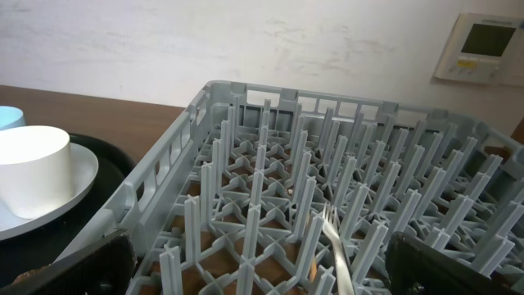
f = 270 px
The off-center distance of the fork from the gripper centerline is eight centimetres to the right.
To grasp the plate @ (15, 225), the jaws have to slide left.
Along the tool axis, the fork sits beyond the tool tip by seventeen centimetres.
